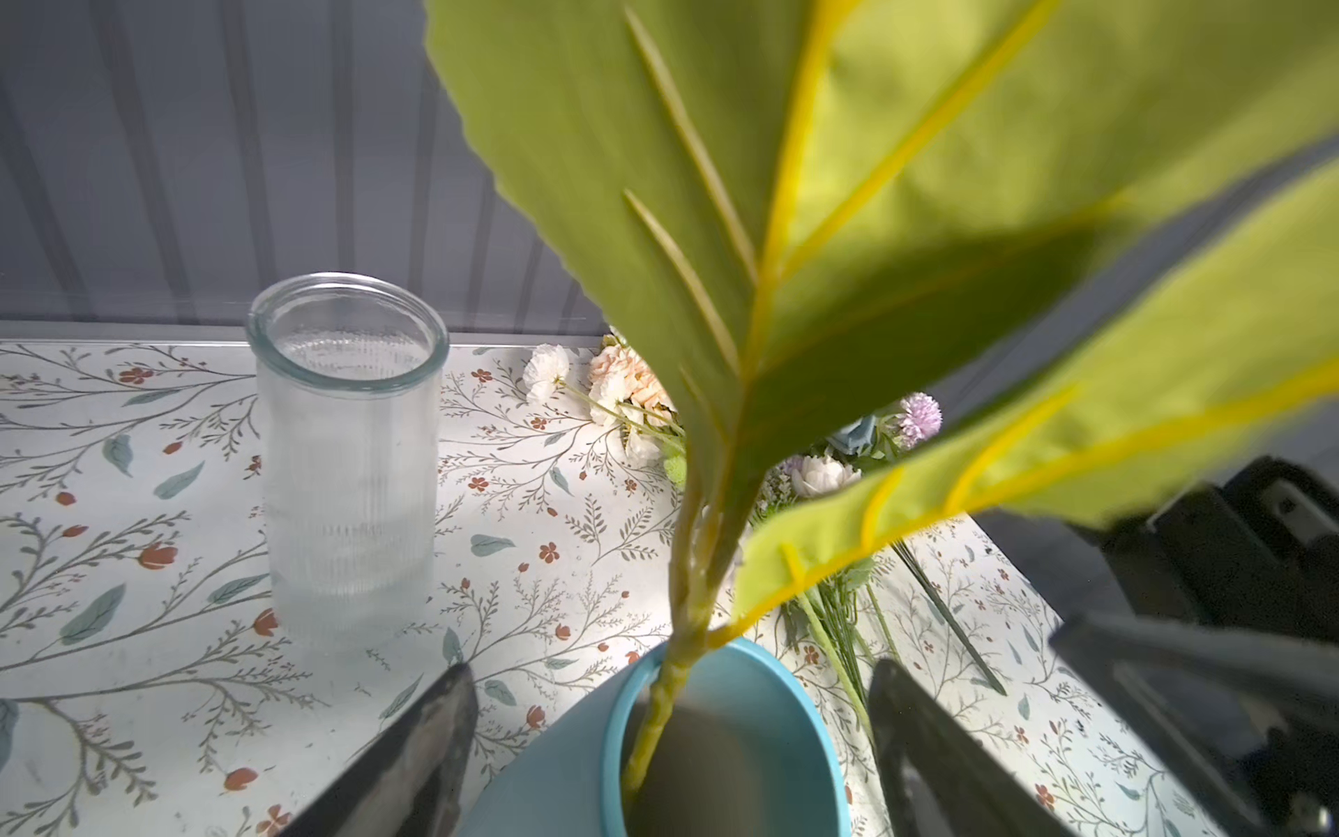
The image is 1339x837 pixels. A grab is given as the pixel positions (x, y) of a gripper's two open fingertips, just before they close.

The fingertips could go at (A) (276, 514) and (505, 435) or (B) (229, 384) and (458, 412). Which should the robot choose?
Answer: B

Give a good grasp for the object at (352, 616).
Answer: [[216, 397], [467, 393]]

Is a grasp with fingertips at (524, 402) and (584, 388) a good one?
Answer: No

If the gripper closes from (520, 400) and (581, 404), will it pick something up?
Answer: No

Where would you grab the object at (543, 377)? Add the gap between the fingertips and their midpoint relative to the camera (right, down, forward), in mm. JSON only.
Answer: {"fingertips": [[522, 362], [562, 393]], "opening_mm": 53, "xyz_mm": [-133, -40, 486]}

